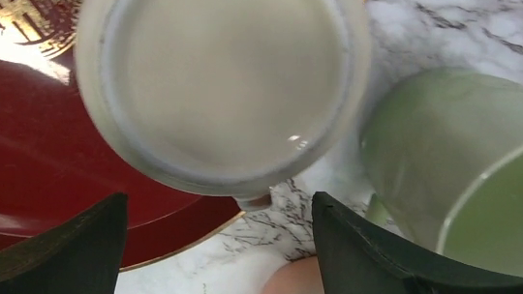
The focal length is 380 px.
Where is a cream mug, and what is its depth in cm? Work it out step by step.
Pixel: (222, 51)
Opposite edges: (83, 7), (363, 93)
Size in pixels = sqrt((363 - 83)^2 + (93 - 7)^2) = 293 px
True size: about 7.9 cm
Depth = focal length * true size / size in pixels = 380 * 7.9 / 293 = 10.2 cm
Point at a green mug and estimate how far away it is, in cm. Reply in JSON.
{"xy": [451, 140], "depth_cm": 14.7}
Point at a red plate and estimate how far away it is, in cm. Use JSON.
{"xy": [16, 160], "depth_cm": 20.0}
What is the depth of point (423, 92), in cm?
18.0
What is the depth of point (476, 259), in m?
0.173
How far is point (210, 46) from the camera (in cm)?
10.1
